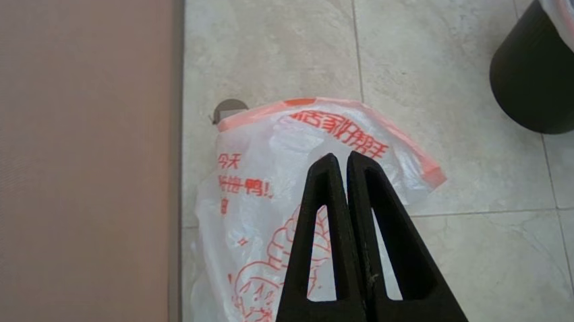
Looking at the bin at (543, 88) and pixel (425, 50), the one further back is pixel (425, 50).
Pixel (534, 111) and the bin at (543, 88) are 0.051 m apart.
Seen from the camera, the new bag at (253, 209) lies at a depth of 0.483 m.
Pixel (129, 62) appears at a camera distance of 0.523 m.
